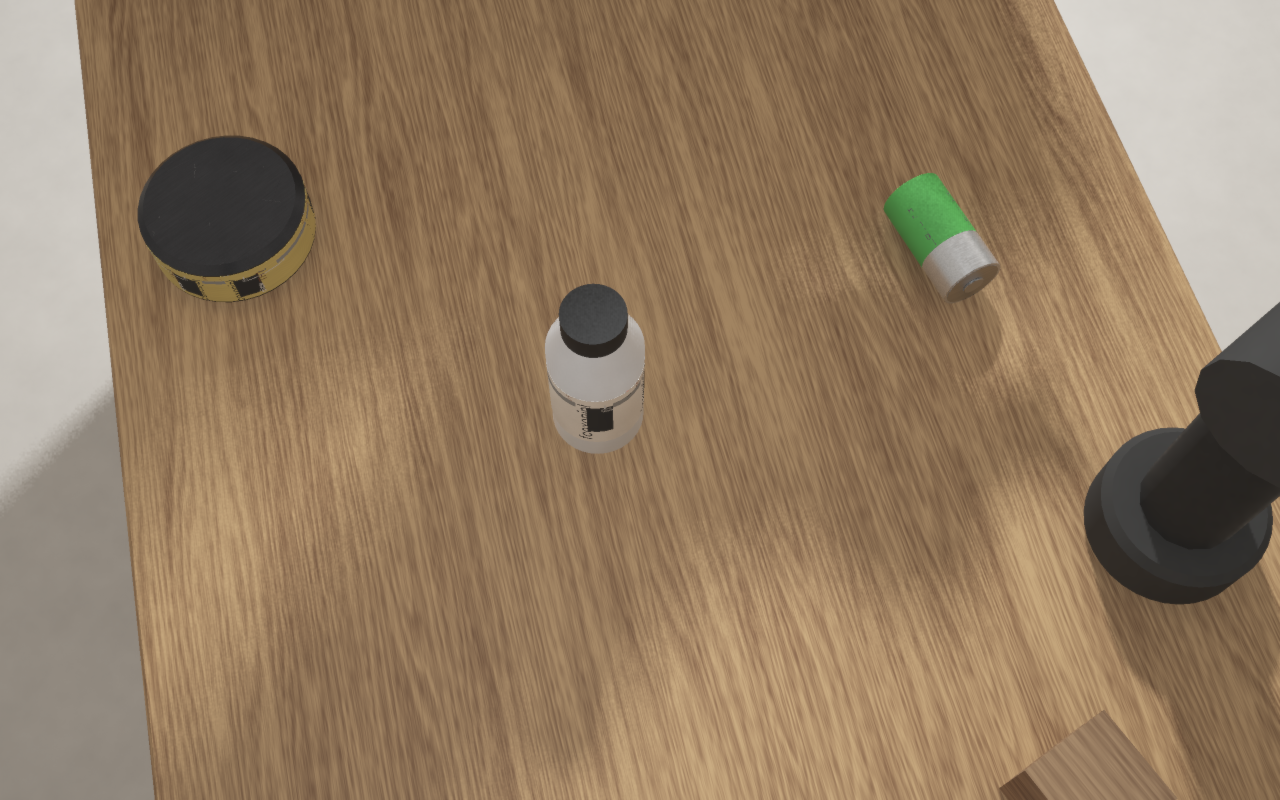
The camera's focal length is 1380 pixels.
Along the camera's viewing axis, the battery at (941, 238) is 70.2 cm out.
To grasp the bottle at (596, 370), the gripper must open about 4.4 cm.
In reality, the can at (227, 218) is 8.2 cm wide.
